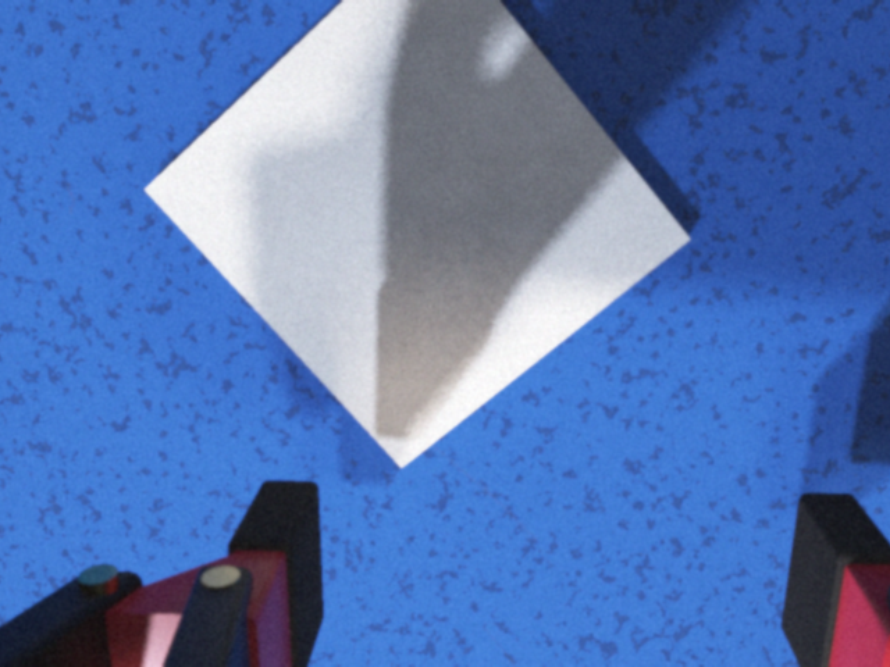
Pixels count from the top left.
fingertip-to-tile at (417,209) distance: 2.4 inches
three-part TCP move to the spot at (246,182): left: 2.0 inches / up: 2.2 inches / forward: 1.0 inches
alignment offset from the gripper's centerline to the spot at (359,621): left: 1.5 inches / down: 1.2 inches
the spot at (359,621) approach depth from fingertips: 1.0 inches
